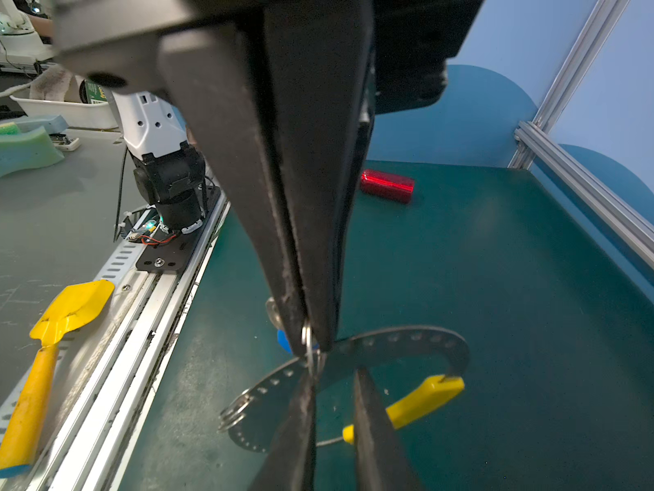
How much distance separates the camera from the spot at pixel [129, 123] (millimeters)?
About 328 millimeters from the camera.

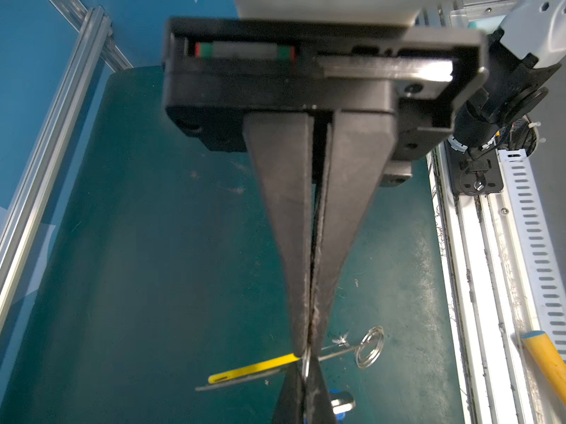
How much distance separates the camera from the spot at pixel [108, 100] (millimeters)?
About 599 millimeters from the camera.

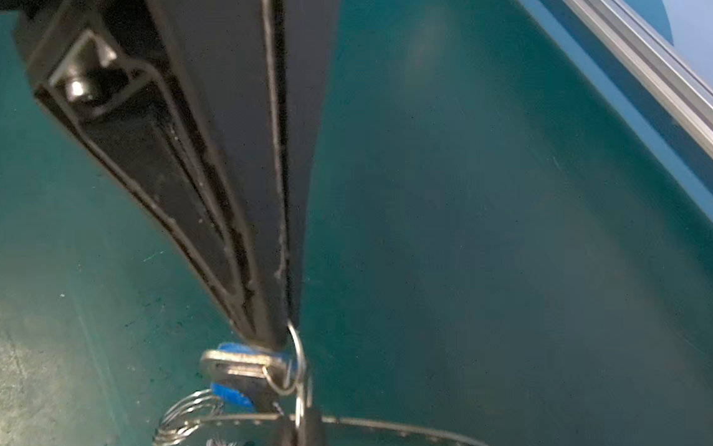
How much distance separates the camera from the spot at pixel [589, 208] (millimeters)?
About 474 millimeters from the camera.

